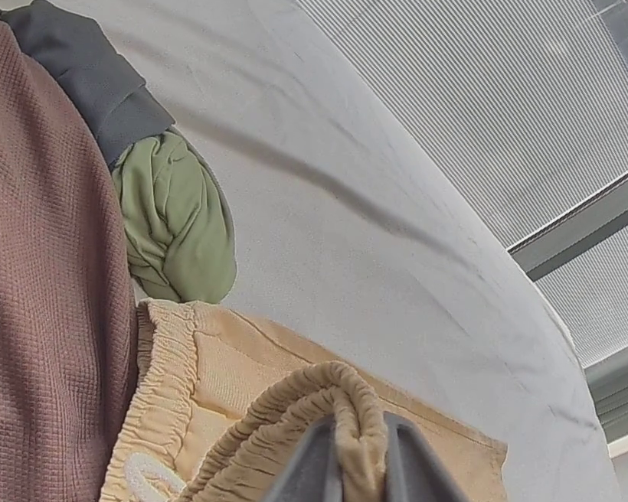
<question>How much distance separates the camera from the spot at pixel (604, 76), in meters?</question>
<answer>It's 1.009 meters away.</answer>
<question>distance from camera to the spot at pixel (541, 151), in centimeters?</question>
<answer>About 119.2 centimeters from the camera.</answer>
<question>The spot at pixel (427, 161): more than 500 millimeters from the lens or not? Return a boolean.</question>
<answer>true</answer>
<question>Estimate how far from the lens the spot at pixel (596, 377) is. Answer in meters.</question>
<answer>It's about 1.474 meters away.</answer>
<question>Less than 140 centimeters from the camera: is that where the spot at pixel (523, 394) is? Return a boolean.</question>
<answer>true</answer>
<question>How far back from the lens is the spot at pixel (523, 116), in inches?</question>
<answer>Around 44.9 inches.</answer>
